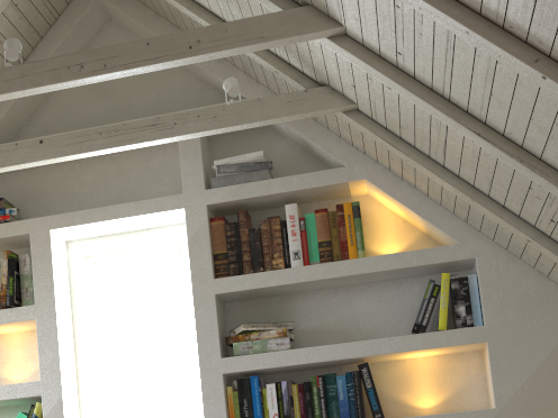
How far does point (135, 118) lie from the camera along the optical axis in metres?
4.57

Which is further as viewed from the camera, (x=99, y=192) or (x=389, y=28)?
(x=99, y=192)

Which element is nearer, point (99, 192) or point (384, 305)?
point (384, 305)

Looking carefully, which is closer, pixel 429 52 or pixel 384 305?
pixel 429 52

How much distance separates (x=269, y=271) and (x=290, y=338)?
29 cm

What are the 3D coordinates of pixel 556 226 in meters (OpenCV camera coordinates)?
(0.88, 0.07, 3.34)

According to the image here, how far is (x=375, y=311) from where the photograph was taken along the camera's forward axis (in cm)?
418

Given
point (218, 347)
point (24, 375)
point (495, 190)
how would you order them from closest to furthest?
1. point (495, 190)
2. point (218, 347)
3. point (24, 375)

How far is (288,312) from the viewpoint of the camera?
4223mm

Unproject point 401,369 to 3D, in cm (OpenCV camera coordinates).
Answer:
(50, 66, 410)

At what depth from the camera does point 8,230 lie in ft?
14.1

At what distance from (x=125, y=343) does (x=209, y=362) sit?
0.61m

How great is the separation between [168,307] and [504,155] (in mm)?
1967

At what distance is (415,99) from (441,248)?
1081mm

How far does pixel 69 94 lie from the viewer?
15.2 ft

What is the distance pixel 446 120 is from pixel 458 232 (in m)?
1.05

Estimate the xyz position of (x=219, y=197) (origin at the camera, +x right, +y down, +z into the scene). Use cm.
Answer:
(-25, -5, 419)

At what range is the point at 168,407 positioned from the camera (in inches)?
171

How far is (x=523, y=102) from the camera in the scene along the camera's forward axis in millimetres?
2687

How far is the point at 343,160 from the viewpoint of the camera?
416 centimetres

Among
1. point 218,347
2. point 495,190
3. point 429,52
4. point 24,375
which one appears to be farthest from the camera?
point 24,375

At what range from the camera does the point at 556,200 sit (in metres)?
3.14

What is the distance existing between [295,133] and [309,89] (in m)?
0.58
